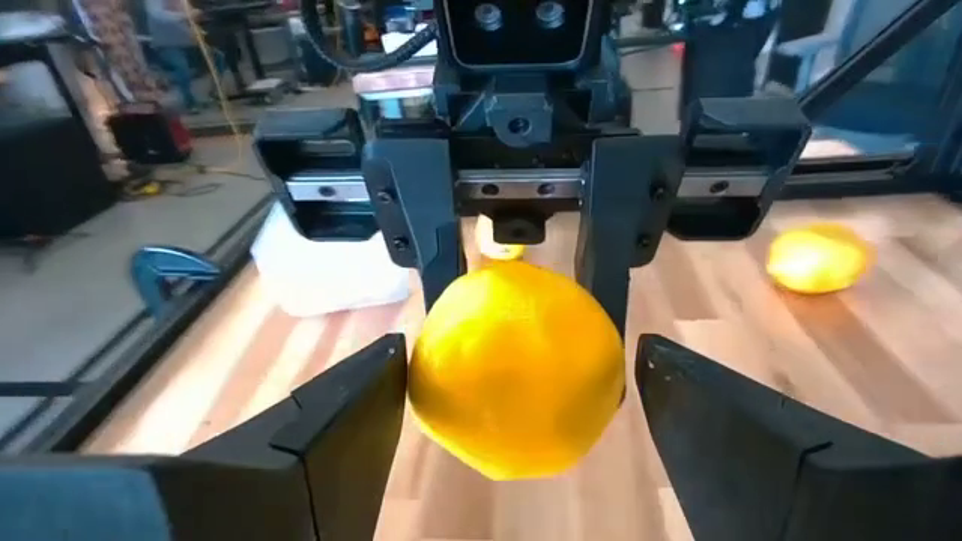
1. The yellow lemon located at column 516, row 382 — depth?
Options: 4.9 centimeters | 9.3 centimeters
9.3 centimeters
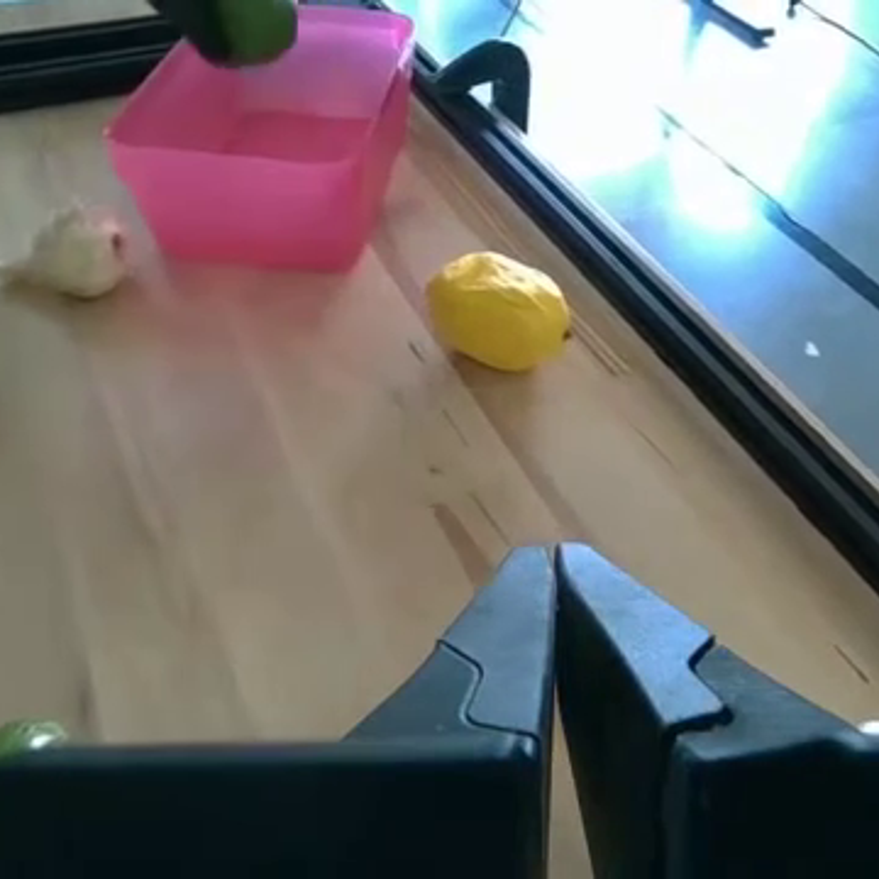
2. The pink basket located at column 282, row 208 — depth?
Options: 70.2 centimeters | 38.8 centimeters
38.8 centimeters
